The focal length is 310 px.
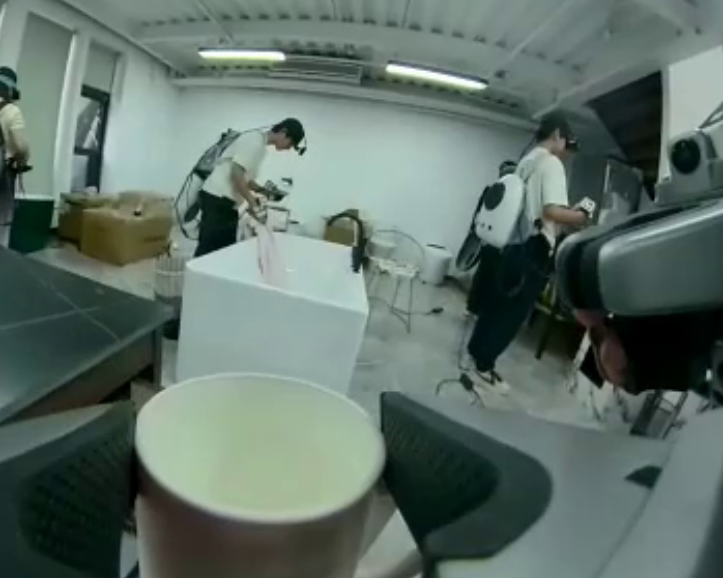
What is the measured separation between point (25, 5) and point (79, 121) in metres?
1.654

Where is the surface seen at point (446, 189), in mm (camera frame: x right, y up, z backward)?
(1353, 1487, -4843)

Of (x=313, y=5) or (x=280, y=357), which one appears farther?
(x=313, y=5)

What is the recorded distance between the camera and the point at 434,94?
14.401 feet

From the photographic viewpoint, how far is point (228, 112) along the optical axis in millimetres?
4267

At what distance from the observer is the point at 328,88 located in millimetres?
4038

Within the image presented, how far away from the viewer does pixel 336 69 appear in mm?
3632

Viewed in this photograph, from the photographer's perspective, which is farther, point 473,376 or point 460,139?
point 460,139

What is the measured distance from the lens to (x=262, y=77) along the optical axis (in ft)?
12.879

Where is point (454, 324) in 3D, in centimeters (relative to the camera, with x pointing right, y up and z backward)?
(88.0, -33.4, -308.1)

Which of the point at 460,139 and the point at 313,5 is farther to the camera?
the point at 460,139

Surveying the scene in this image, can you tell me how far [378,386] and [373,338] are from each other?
0.609 m

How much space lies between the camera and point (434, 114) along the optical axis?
14.975ft

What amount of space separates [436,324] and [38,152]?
179.45 inches

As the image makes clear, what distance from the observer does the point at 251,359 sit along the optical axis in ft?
3.937

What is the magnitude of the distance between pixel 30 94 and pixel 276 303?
3.616 metres

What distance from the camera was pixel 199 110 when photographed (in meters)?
4.196

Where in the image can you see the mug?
[257,527]
